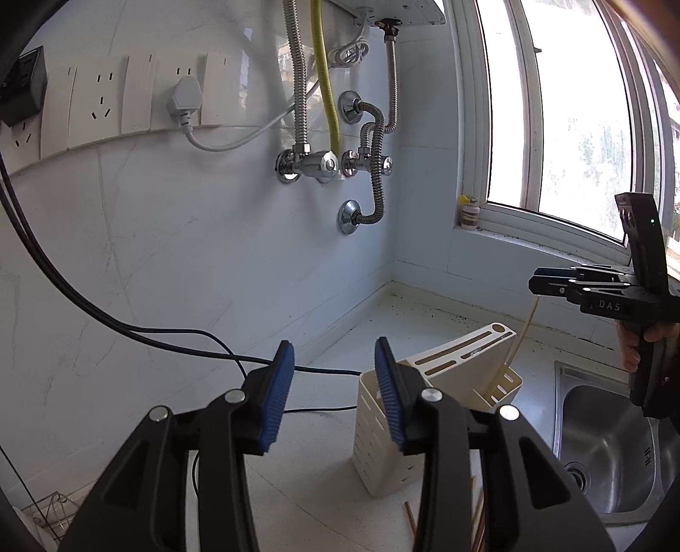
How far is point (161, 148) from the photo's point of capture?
0.189 meters

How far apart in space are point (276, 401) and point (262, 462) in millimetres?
300

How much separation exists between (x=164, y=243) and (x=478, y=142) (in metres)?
0.672

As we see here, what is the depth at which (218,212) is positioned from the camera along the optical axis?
0.271m

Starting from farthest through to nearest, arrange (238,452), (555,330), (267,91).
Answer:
(555,330) > (267,91) > (238,452)

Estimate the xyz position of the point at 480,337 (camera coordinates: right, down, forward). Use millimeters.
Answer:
(175, 63, 273)

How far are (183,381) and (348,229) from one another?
14.83 inches

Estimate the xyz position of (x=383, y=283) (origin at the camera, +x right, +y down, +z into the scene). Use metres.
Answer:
(0.127, -0.004, 0.684)

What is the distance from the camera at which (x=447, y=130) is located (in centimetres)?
48.1

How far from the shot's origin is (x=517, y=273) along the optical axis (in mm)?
500

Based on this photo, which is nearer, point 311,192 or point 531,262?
point 311,192

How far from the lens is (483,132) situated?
48.4 centimetres

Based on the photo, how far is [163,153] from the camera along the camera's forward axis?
19.4 cm

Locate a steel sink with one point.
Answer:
(612, 442)

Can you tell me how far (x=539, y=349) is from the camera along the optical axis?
1.524 feet

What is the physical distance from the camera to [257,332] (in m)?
0.375

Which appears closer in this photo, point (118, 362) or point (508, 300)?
point (118, 362)

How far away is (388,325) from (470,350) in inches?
13.47
